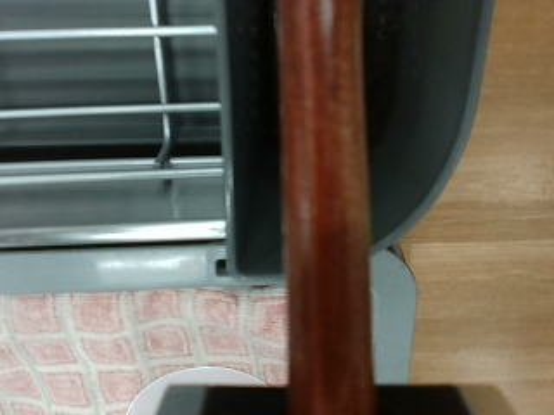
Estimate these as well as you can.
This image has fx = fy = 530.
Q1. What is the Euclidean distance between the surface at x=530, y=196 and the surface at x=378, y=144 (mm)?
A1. 172

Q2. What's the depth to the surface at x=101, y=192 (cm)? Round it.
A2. 18

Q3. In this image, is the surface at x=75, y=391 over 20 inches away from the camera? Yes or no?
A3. no

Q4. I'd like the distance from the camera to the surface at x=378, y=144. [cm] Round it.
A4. 16

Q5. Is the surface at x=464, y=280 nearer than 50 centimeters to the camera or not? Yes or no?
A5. yes

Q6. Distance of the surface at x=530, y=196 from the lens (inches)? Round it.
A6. 12

